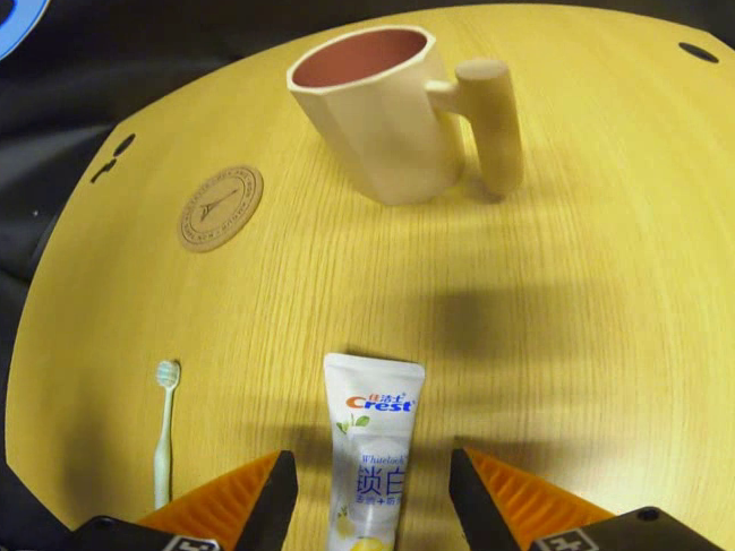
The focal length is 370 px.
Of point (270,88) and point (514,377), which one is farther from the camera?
point (270,88)
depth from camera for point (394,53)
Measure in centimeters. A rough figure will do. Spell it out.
seventeen centimetres
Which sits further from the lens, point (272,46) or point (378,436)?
point (272,46)
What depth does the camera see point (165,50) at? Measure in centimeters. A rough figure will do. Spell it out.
forty centimetres
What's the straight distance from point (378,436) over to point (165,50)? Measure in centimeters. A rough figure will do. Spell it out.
sixty-four centimetres
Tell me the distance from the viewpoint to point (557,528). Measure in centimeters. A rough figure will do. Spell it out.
seven centimetres
